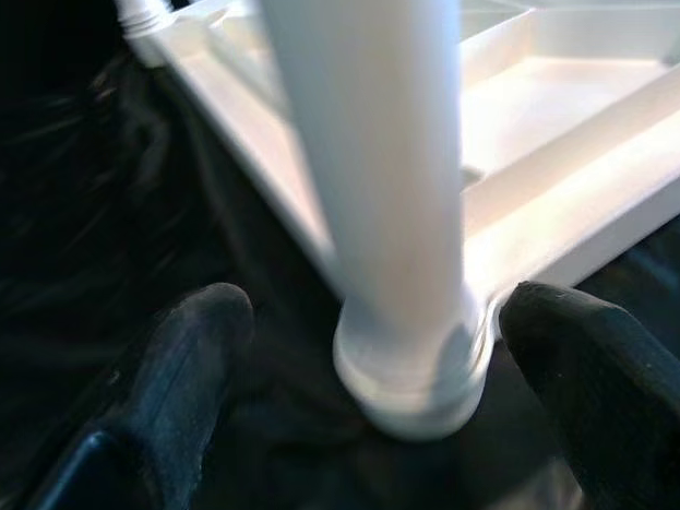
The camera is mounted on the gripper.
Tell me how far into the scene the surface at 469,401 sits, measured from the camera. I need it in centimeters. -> Looks like 11.9 centimeters.
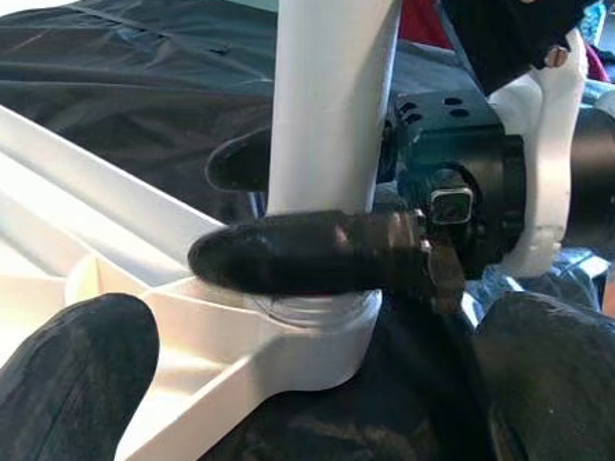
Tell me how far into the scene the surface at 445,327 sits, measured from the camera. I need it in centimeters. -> Looks like 24.7 centimeters.
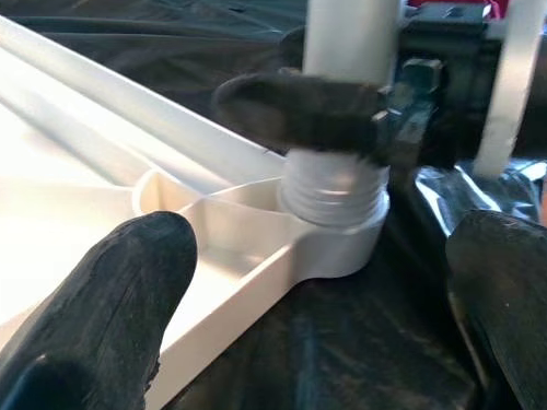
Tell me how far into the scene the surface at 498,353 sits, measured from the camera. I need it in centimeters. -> Looks like 8.3 centimeters.
